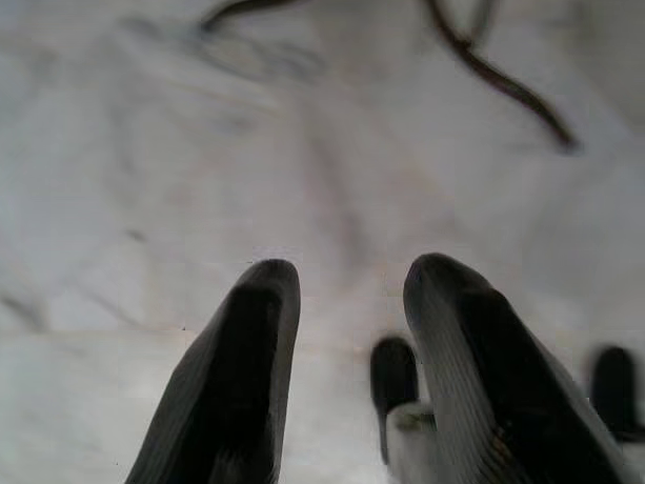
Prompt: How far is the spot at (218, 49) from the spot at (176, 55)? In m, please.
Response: about 0.081 metres

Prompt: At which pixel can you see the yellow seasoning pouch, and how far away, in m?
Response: not visible

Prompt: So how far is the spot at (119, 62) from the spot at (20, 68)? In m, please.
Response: about 0.208 metres

